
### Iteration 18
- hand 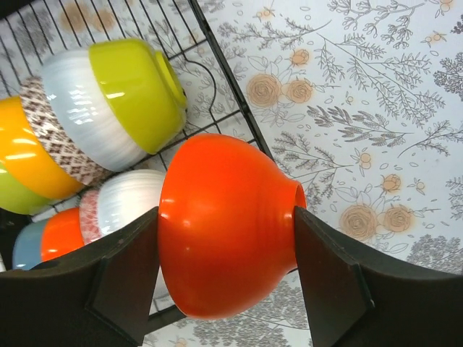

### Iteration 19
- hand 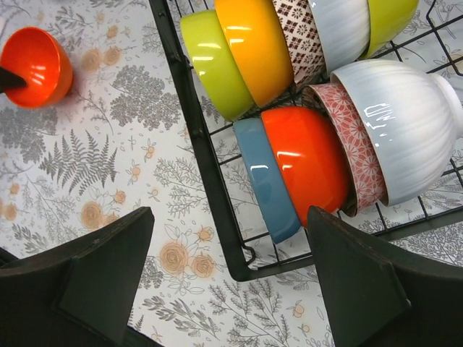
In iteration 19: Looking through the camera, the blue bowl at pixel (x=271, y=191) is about 0.21 m away.
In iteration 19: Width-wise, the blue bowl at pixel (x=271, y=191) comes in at 0.02 m.
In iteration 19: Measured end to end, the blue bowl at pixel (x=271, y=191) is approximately 0.10 m.
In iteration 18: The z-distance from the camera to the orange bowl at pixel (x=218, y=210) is 0.13 m.
